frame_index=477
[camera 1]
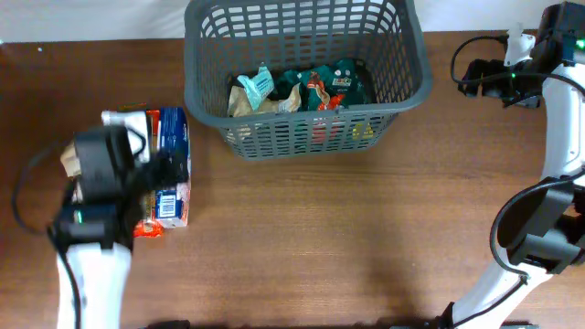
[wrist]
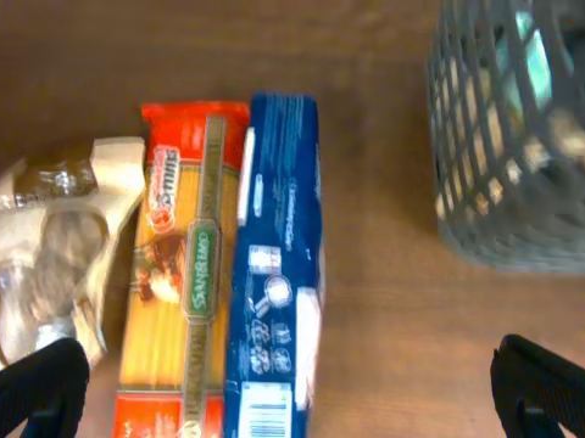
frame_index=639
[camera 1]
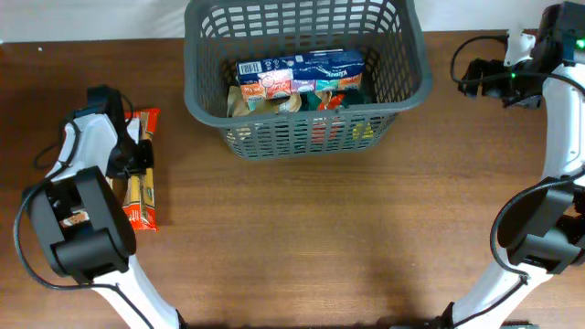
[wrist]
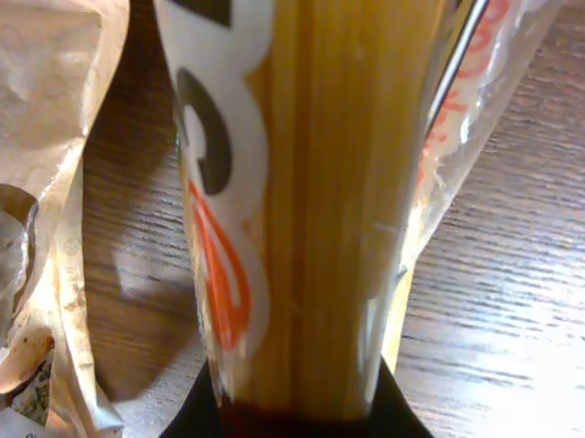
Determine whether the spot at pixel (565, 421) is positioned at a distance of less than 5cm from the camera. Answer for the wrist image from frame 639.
no
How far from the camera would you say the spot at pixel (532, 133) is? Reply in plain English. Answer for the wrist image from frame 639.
The distance between the camera and the spot at pixel (532, 133) comes out to 9.2cm.
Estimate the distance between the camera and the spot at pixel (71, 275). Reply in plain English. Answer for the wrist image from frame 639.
The distance from the camera to the spot at pixel (71, 275) is 11.9cm.
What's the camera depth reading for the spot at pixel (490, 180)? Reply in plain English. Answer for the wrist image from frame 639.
The spot at pixel (490, 180) has a depth from the camera of 9.7cm.
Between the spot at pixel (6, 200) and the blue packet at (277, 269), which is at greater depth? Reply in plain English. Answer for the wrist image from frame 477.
Of the pair the spot at pixel (6, 200) and the blue packet at (277, 269), the one farther out is the spot at pixel (6, 200).
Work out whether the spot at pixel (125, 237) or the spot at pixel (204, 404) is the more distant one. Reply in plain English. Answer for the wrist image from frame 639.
Of the two, the spot at pixel (125, 237) and the spot at pixel (204, 404), the farther is the spot at pixel (125, 237).
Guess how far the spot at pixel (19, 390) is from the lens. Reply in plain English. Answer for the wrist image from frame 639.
Relative to the camera, the spot at pixel (19, 390) sits at a depth of 10.9cm.
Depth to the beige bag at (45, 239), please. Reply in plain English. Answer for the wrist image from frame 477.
Looking through the camera, the beige bag at (45, 239) is about 31.8cm away.
